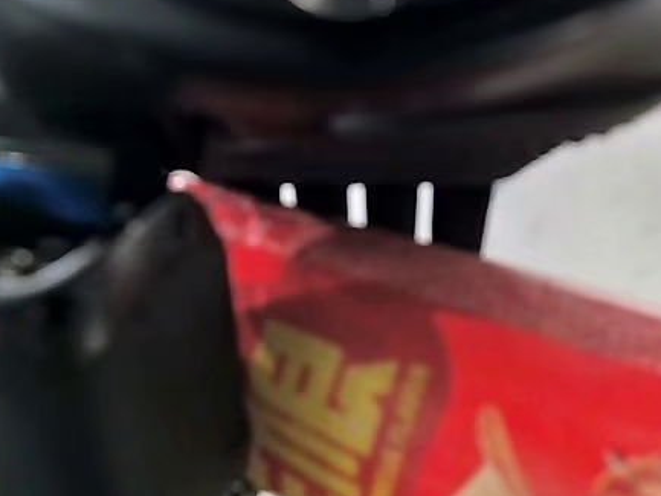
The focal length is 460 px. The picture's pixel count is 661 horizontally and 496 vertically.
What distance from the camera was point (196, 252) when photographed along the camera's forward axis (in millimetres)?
71

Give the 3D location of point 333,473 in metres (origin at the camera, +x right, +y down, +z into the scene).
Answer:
(0.001, 0.045, 0.089)

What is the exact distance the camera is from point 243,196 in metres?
0.114

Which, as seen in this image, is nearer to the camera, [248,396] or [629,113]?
[629,113]

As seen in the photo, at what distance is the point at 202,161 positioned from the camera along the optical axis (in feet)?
0.234

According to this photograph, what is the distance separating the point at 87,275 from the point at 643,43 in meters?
0.070

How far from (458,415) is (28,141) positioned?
7.8 centimetres

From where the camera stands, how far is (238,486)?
0.088 m

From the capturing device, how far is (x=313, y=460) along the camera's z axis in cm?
9.0

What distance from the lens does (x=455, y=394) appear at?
8.3cm

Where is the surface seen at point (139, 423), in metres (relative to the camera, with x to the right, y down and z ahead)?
(-0.026, 0.024, 0.064)

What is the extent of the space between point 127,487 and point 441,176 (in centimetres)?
6.7

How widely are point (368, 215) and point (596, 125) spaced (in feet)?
0.180

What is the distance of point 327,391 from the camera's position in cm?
8.8

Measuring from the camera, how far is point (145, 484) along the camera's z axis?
6.7cm

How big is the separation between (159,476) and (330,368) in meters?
0.034

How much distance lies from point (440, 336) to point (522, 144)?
1.48 inches

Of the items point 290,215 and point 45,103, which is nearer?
point 45,103

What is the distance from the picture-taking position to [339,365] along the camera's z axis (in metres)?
0.088

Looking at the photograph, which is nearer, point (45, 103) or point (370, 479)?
point (45, 103)

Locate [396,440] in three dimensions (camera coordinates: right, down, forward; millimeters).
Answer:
(12, 36, 84)
